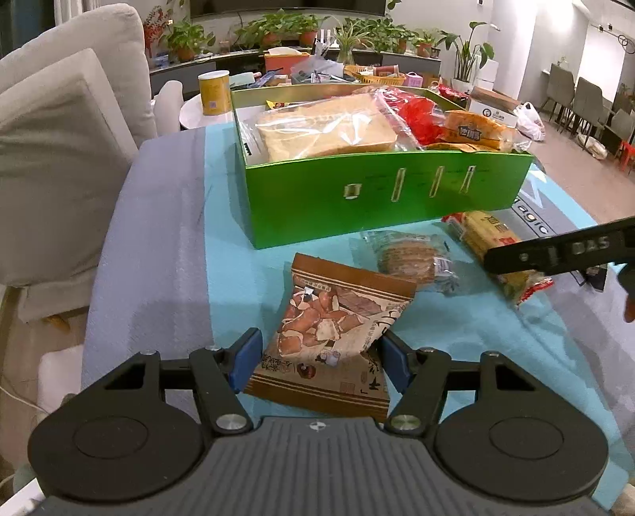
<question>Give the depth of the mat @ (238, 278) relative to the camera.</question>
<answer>7.7 in</answer>
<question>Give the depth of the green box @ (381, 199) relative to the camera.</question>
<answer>8.3 in</answer>
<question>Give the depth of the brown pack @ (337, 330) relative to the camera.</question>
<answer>5.6 in</answer>
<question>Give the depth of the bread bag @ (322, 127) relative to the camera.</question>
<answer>8.3 in</answer>
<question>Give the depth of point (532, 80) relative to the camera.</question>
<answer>102.3 in</answer>
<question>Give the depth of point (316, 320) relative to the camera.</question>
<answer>5.7 in</answer>
